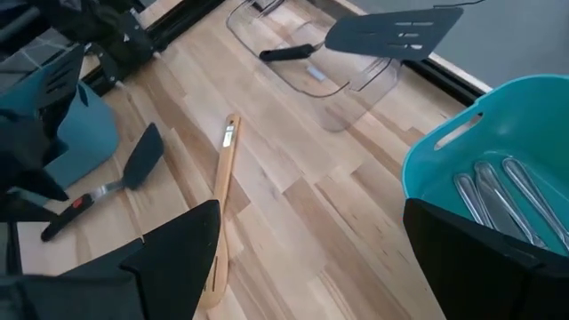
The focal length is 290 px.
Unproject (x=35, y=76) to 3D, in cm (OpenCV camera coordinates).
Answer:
(-48.5, -15.8, 54.2)

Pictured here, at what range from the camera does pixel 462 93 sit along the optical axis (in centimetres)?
38.6

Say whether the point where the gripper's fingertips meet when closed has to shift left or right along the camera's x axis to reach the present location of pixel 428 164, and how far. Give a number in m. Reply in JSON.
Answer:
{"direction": "right", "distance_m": 0.145}

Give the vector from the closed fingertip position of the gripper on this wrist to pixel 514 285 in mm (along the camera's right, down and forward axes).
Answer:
(38, 9, -47)

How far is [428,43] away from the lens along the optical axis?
316mm

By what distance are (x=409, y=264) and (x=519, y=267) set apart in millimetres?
312

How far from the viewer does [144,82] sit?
635mm

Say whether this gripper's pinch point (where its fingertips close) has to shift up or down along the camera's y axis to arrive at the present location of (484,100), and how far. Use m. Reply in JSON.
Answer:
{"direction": "up", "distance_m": 0.076}

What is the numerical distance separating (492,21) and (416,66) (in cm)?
139.0

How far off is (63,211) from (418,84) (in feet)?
2.165

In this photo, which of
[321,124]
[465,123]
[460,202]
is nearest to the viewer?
[465,123]

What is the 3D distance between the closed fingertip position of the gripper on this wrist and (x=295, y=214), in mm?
304

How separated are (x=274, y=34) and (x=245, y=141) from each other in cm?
24.2

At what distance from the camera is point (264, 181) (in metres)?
0.443

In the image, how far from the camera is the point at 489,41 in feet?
4.516

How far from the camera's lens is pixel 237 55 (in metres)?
0.580

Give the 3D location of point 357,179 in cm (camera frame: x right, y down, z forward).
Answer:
(9.5, 2.7, 40.2)

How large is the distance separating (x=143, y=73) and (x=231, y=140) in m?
0.326

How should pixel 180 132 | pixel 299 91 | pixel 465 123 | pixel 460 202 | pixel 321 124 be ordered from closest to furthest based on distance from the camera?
pixel 465 123 → pixel 460 202 → pixel 321 124 → pixel 299 91 → pixel 180 132

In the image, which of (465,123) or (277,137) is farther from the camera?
(277,137)

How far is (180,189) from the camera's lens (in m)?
0.482

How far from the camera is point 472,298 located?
74mm

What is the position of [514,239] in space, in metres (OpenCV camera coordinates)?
(0.057, 0.020, 0.072)

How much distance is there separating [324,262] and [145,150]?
0.350 metres

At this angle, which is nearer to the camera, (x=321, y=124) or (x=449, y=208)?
(x=449, y=208)

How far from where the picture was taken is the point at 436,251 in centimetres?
8.8

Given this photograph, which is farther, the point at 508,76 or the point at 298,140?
the point at 508,76
